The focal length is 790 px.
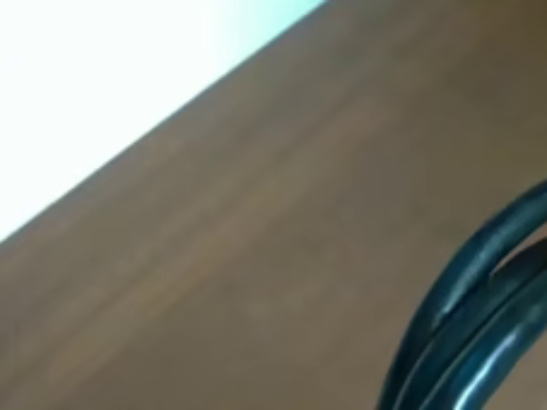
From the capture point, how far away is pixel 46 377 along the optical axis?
1.737ft

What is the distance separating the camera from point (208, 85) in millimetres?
697

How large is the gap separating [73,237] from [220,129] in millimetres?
148

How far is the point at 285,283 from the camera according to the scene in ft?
1.795

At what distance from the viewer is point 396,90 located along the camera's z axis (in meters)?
0.660

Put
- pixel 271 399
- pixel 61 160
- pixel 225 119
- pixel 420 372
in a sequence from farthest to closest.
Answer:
pixel 225 119 > pixel 61 160 > pixel 271 399 > pixel 420 372

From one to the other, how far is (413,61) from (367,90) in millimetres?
51

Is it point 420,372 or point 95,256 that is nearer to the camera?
point 420,372

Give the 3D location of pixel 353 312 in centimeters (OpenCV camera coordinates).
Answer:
(5.4, 7.2, 52.0)

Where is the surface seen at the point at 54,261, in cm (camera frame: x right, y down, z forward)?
(-16.0, 4.3, 59.7)

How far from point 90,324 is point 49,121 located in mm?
155

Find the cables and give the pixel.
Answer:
[420,403]

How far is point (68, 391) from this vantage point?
51.9 centimetres

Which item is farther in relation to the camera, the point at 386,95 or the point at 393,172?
the point at 386,95

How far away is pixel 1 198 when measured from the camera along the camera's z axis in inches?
23.68

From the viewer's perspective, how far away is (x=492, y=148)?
0.598 meters

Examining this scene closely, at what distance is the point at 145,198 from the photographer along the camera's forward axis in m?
0.623

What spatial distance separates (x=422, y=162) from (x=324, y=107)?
0.344ft
